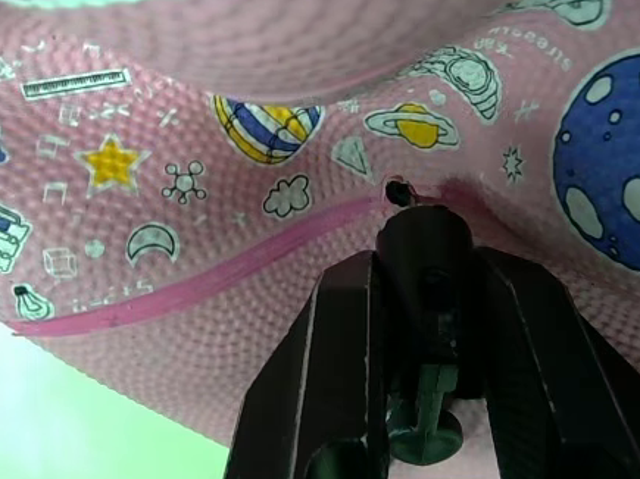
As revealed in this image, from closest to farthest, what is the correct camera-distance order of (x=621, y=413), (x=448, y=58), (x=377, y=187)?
(x=621, y=413) < (x=448, y=58) < (x=377, y=187)

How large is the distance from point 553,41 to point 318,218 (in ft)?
0.16

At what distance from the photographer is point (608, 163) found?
0.217 feet

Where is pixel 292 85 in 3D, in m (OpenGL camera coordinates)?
(-0.003, 0.017, -0.064)

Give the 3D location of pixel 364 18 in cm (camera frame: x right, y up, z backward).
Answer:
(0.4, 2.2, -5.6)

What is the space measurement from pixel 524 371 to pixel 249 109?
0.185 feet

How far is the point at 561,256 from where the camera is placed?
0.08 meters

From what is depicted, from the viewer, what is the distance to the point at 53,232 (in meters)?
0.09

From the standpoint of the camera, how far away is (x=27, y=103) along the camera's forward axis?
8.7 centimetres

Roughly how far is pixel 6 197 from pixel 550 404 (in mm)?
80

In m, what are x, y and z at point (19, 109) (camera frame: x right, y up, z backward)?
(-0.044, 0.019, -0.087)

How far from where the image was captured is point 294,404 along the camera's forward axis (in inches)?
2.55

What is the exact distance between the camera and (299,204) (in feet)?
0.33

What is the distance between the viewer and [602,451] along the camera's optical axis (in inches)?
2.27

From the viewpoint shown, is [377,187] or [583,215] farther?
[377,187]

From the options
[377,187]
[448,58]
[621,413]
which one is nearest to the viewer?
[621,413]

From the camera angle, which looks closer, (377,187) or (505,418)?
(505,418)

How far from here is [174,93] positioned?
0.09 metres

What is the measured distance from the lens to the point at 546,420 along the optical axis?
6.1 cm

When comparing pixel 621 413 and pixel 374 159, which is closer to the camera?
pixel 621 413

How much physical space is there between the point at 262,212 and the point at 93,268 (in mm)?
28

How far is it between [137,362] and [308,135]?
0.159 ft
